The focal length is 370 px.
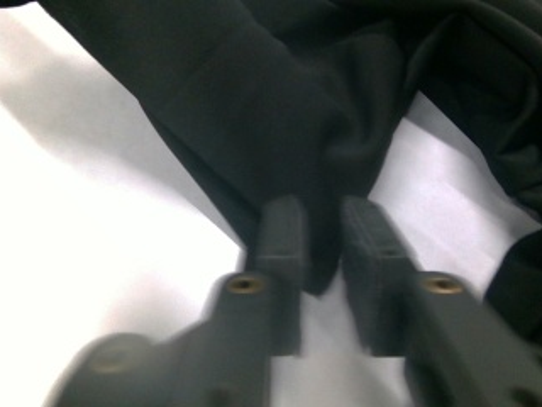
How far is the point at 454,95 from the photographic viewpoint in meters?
0.129

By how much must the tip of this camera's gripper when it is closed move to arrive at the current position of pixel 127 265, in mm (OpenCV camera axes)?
(-58, 13, 5)

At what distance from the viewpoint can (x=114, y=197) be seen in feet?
0.424

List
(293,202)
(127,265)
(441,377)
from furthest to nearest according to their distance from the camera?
(127,265), (293,202), (441,377)

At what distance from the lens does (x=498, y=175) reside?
111mm

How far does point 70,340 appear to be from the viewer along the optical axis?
107mm

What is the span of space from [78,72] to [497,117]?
0.164m

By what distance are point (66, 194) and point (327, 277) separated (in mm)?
97

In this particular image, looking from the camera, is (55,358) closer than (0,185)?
Yes

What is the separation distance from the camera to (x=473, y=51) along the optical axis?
0.111m

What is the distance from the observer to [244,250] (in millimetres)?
104

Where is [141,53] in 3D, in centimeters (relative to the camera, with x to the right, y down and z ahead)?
(-3.4, -4.0, 9.9)

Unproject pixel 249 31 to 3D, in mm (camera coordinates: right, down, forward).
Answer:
(-6, -47, 100)

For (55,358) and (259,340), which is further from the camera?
(55,358)

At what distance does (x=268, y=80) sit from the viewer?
0.100 meters

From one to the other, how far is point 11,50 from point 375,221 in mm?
182

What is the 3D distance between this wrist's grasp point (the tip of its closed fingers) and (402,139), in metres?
0.050

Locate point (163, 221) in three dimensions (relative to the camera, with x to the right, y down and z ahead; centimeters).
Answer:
(-3.5, 0.6, 12.4)

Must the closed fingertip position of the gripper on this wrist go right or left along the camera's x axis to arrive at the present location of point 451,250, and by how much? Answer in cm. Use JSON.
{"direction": "right", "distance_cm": 4.2}

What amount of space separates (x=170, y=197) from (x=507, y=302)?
0.350 ft

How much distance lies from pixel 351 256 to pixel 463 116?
8.0 centimetres

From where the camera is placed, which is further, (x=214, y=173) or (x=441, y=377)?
(x=214, y=173)

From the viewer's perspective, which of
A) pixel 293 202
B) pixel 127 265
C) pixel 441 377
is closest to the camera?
pixel 441 377

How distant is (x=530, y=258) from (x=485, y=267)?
0.013 m

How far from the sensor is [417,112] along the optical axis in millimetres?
139

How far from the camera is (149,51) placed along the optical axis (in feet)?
0.323

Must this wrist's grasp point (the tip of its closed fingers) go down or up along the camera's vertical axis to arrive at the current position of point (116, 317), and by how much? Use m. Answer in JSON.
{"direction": "down", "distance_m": 0.027}
